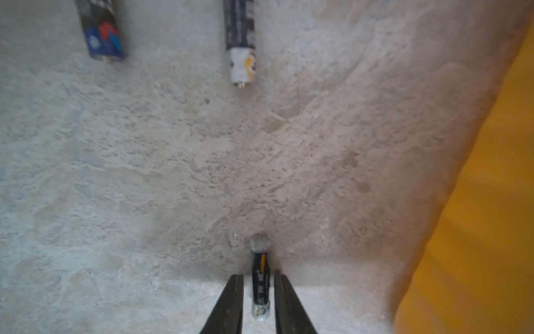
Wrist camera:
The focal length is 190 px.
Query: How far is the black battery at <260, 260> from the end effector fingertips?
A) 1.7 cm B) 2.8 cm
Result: A) 1.7 cm
